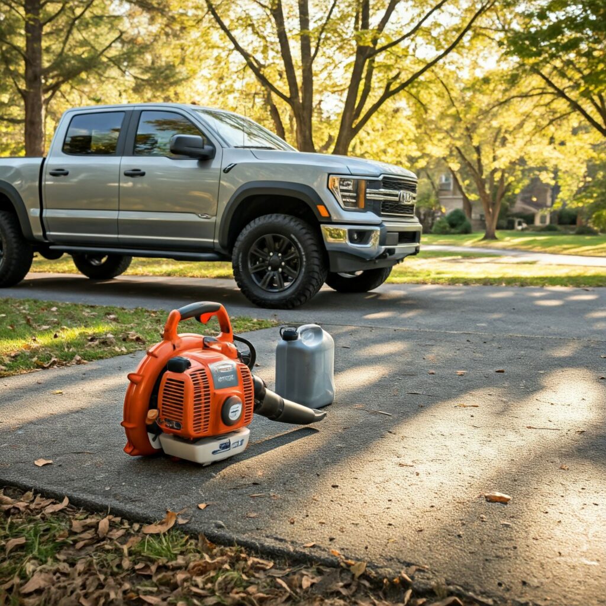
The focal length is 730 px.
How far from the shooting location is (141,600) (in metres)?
2.23

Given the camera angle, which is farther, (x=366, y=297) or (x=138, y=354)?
(x=366, y=297)

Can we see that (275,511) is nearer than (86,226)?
Yes

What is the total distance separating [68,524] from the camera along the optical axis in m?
2.69

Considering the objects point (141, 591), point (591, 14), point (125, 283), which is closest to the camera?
point (141, 591)

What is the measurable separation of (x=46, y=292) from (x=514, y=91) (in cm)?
2190

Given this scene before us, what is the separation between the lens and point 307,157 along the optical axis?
7.80m

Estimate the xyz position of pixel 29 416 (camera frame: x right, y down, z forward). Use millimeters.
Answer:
(-1489, 618, 3957)

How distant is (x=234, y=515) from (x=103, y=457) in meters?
0.92

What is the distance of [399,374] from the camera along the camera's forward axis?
4.99 m

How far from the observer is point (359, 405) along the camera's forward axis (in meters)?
4.25

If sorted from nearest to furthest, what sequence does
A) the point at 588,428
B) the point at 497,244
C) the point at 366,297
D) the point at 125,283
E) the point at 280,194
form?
the point at 588,428, the point at 280,194, the point at 366,297, the point at 125,283, the point at 497,244

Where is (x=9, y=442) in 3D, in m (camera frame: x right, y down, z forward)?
(-1.43, 0.68, 3.53)

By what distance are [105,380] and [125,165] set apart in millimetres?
4390

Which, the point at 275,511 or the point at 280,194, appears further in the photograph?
the point at 280,194

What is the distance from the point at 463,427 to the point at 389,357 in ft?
5.80

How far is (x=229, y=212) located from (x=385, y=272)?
244 centimetres

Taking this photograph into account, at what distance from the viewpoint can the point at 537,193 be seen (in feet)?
233

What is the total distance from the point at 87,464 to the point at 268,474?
32.5 inches

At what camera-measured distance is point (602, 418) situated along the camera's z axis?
396 cm

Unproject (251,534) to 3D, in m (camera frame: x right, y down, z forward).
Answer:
(-0.18, 0.82, 2.57)

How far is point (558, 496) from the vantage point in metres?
2.88

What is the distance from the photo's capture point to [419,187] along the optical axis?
2416 inches
